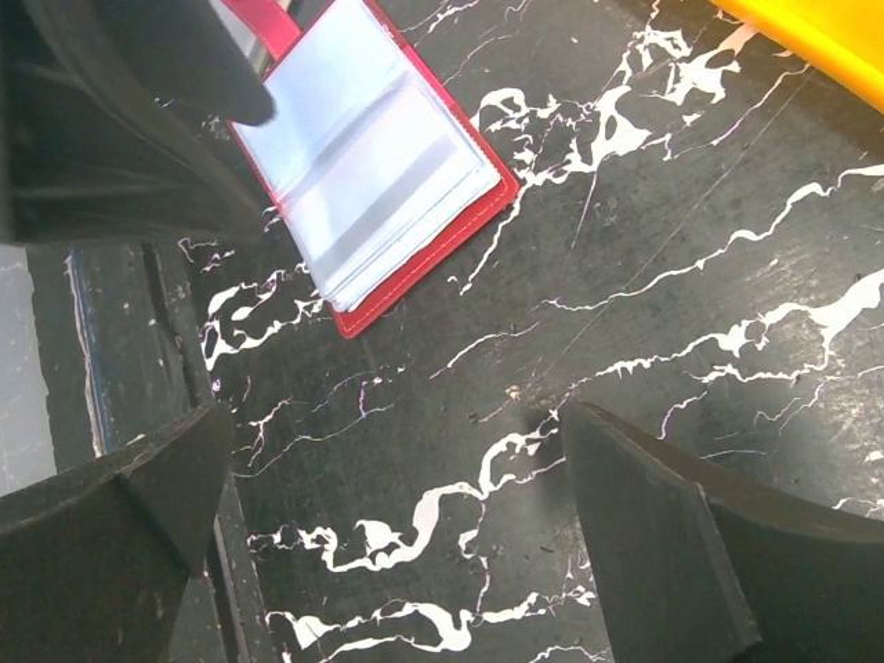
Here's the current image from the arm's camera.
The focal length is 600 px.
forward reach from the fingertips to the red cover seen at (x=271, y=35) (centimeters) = 24.9
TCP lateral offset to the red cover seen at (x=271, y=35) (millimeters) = left: 66
